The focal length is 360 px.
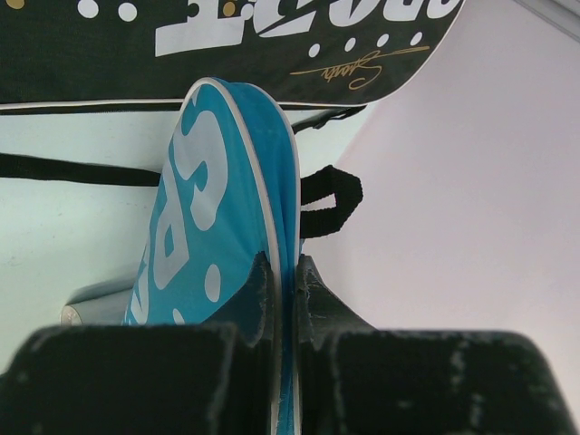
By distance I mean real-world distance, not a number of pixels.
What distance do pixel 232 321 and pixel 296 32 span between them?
35.9 centimetres

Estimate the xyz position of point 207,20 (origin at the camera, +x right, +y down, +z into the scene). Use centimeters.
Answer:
(-7.1, -16.5, 29.0)

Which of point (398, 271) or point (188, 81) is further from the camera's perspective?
point (398, 271)

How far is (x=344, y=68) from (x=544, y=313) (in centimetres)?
48.8

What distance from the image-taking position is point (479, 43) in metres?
0.537

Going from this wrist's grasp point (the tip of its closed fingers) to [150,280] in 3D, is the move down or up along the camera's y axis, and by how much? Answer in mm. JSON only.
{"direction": "down", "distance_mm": 30}

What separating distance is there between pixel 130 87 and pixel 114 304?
351 millimetres

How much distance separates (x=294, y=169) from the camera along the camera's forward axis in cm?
14.5

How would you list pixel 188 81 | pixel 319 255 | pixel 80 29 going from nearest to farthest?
pixel 80 29, pixel 188 81, pixel 319 255

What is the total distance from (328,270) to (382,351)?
0.812 meters

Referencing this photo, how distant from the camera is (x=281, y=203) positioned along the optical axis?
140 mm

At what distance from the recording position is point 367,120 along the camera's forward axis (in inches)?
26.46

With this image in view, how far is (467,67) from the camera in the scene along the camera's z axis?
21.83 inches

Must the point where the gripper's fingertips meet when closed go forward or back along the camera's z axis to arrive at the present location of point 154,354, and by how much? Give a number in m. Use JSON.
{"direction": "back", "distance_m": 0.117}

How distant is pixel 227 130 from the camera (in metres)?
0.183

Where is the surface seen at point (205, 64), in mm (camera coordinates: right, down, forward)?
(-81, -143, 323)

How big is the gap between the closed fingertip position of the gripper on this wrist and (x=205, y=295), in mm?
67

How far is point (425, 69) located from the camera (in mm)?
597

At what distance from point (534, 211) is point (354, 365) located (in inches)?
24.49

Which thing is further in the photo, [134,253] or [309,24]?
[134,253]

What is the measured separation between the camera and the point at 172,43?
0.286 meters

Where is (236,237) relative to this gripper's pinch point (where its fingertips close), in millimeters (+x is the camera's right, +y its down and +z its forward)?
(-25, -9, 18)

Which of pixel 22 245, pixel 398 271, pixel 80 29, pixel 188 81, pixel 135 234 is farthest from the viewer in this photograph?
pixel 398 271

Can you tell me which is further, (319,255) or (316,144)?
(319,255)

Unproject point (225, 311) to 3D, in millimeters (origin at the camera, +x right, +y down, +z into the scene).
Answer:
(-17, 22, 87)

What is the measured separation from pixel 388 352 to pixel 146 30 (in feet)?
0.990

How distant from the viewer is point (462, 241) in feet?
2.022
